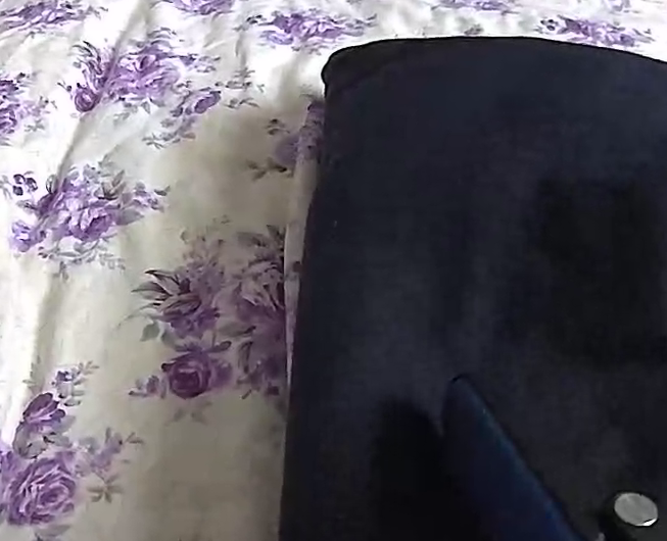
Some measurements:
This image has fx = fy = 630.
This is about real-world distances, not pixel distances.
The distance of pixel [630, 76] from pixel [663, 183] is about 0.04m.
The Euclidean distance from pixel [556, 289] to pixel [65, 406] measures 0.13m.
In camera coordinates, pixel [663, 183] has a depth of 0.15m.
